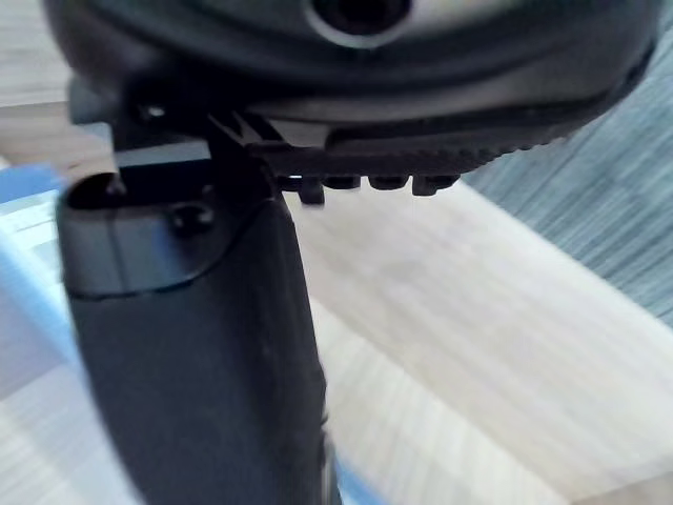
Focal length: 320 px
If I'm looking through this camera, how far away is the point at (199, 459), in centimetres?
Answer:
The estimated depth of the point at (199, 459) from the camera is 6.1 centimetres.
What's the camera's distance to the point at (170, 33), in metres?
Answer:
The point at (170, 33) appears at a camera distance of 0.039 metres.
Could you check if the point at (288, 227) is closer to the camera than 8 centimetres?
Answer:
yes
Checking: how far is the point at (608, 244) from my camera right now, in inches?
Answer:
The point at (608, 244) is at a depth of 18.9 inches.
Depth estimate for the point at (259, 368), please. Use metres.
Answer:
The point at (259, 368) appears at a camera distance of 0.056 metres.
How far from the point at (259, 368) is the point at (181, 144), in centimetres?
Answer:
The point at (181, 144) and the point at (259, 368) are 3.9 centimetres apart.
